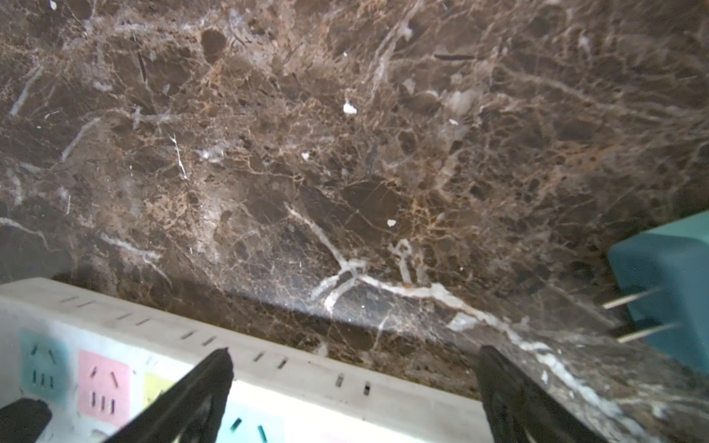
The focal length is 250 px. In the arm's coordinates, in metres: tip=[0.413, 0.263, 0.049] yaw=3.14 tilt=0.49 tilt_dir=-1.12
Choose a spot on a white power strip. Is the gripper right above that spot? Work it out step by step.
White power strip: at (92, 351)
Where the gripper would land: (366, 320)
Gap right in the image ≈ -0.137 m
Gap up in the image ≈ -0.014 m
Image right, in the arm's axes = (cos(yaw), sin(yaw)) = (cos(3.14), sin(3.14)) = (-1.000, 0.002)
Image up, in the arm's axes = (-sin(yaw), cos(yaw)) = (-0.002, -1.000)
Move = gap right × image right + gap up × image up = -0.137 × (-1.000, 0.002) + (-0.014) × (-0.002, -1.000) = (0.137, 0.014) m
New position = tip + move = (0.413, 0.263) + (0.137, 0.014) = (0.550, 0.277) m
Length of the move = √(0.137² + 0.014²) = 0.138 m
Lined up (within 0.02 m)? 0.138 ≥ 0.02, so no
